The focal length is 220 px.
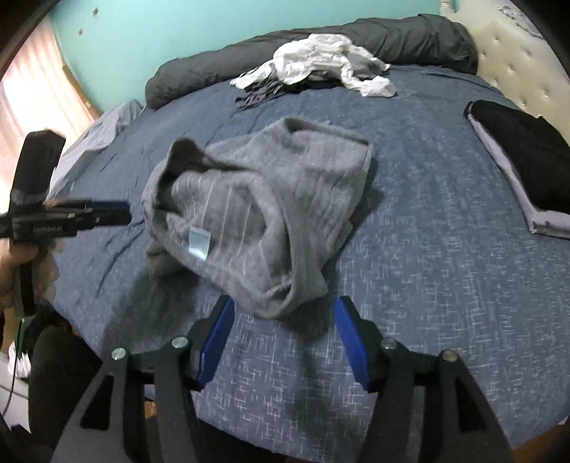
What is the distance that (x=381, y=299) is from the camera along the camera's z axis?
18.6cm

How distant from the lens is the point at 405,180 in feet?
0.877

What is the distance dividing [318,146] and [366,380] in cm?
22.8

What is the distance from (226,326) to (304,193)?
138 mm

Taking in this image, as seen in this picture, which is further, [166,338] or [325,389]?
[166,338]

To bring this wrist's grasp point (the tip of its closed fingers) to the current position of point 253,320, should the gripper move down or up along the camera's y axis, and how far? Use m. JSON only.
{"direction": "down", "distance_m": 0.040}

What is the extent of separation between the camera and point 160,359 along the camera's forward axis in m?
0.063

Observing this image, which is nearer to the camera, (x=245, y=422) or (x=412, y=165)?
(x=245, y=422)

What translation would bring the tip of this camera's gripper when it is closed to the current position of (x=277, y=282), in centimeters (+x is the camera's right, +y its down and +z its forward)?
(-0.6, -0.9, 2.7)

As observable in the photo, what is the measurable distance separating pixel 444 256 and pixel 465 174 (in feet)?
0.558

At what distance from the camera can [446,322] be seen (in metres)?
0.150

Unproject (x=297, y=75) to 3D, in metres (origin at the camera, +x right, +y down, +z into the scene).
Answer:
(0.040, -0.519, 0.526)

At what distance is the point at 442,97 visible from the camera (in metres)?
0.383

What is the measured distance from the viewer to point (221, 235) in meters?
0.181

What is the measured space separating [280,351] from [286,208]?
5.00 inches

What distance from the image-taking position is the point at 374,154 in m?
0.316

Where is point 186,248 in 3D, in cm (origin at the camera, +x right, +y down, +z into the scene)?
(-9.1, 0.4, 18.9)

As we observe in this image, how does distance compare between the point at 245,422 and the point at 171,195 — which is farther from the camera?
the point at 171,195

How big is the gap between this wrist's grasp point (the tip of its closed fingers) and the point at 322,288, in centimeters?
5.6

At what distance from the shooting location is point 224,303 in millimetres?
105

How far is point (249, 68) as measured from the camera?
2.499ft

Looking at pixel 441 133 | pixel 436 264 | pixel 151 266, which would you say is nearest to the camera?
pixel 436 264

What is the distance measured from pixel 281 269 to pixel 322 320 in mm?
73

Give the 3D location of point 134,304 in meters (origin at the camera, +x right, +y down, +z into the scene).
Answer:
(-0.221, 0.089, 0.259)

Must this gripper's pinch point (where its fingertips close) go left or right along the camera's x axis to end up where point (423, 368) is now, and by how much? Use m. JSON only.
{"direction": "right", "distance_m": 0.052}

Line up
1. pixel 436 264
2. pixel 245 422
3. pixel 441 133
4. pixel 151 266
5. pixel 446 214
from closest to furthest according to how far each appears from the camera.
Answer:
1. pixel 245 422
2. pixel 436 264
3. pixel 446 214
4. pixel 151 266
5. pixel 441 133

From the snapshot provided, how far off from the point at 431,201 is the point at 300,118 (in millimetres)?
200
